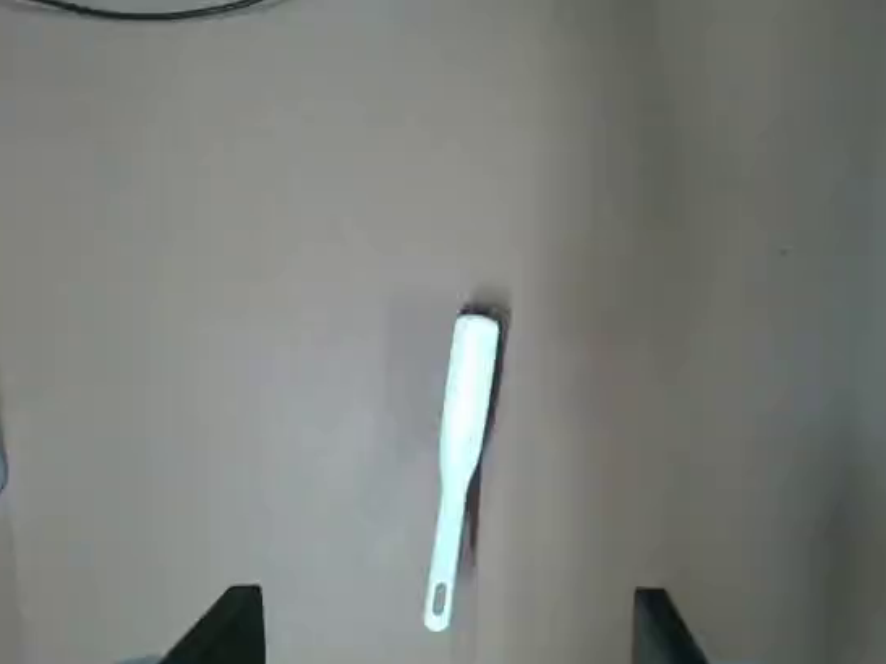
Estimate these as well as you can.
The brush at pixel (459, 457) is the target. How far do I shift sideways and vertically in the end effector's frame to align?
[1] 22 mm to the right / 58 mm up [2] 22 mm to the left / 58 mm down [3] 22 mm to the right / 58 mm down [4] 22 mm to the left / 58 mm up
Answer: [2]
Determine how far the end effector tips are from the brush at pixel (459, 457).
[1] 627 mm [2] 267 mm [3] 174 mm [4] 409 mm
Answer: [4]
